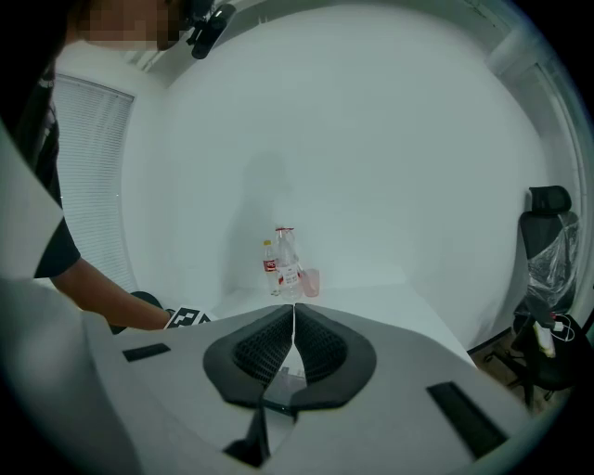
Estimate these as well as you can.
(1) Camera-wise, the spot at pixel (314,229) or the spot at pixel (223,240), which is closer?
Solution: The spot at pixel (314,229)
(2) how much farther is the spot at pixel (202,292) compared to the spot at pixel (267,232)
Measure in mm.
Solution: 175 mm
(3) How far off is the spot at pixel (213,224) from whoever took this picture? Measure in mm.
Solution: 637 mm
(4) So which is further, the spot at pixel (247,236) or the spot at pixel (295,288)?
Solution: The spot at pixel (247,236)
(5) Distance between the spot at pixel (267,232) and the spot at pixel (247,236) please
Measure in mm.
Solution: 103 mm
